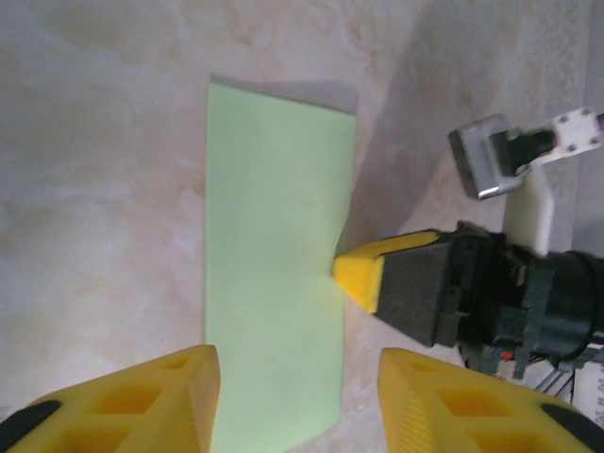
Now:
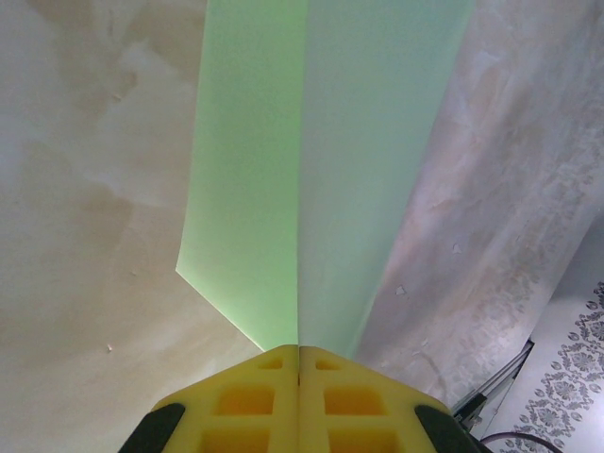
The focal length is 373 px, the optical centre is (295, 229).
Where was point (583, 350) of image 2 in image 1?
out of view
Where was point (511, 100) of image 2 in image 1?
[425, 163]
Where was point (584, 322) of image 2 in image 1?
out of view
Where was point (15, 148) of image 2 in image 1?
[194, 243]
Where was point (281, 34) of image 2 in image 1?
[279, 175]
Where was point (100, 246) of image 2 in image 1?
[224, 280]
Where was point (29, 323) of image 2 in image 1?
[201, 318]
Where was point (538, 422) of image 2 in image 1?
out of view
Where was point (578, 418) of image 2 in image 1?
out of view
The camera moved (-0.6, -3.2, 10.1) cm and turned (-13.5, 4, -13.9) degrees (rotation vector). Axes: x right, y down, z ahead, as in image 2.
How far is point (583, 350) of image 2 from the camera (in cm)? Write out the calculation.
Match in image 1: out of view, so can't triangulate
Estimated depth: about 58.5 cm
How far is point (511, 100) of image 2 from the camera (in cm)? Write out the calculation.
Match in image 1: (425, 163)
Lens distortion: small
Corrected for the turn = (425, 163) rotated by (13.5, -4, 13.9) degrees = (427, 103)
Shift in x = 427 - 511 = -84 px
Pixels from centre = 427 - 295 = 132 px
Depth = (focal length * move right - pixels from centre * move ahead) / shift = (373 * (-0.6) - 132 * 10.1) / (-84) = (-223.8 - 1333.2) / (-84) = -1557 / (-84) = 18.5 cm
